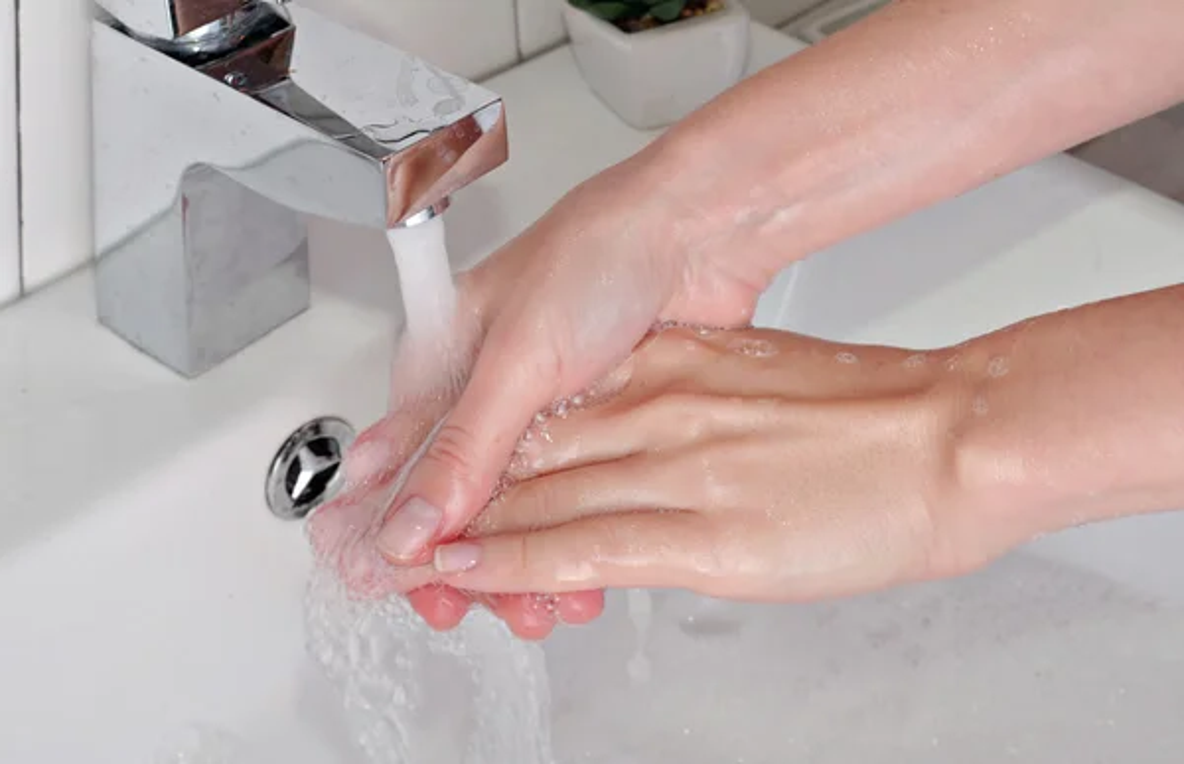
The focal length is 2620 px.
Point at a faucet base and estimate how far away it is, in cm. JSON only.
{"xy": [206, 275], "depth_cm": 69.0}
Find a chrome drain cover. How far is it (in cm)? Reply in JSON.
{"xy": [308, 468], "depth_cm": 72.4}
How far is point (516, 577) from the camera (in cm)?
63.6
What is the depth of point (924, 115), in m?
0.69
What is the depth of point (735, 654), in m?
0.78
